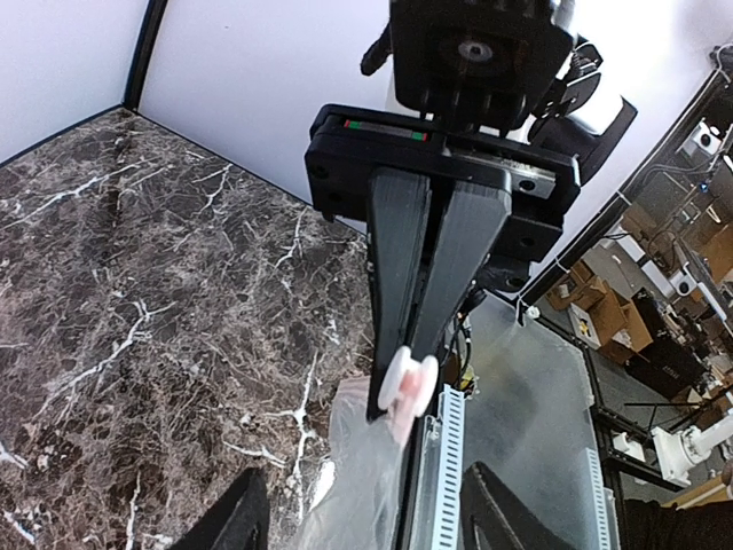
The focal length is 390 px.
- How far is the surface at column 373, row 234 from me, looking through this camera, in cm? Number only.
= 12.1
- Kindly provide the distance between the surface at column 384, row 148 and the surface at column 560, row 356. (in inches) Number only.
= 34.2
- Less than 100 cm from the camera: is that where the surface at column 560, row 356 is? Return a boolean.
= True
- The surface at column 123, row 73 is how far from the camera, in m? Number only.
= 0.658
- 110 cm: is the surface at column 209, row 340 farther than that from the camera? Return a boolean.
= False
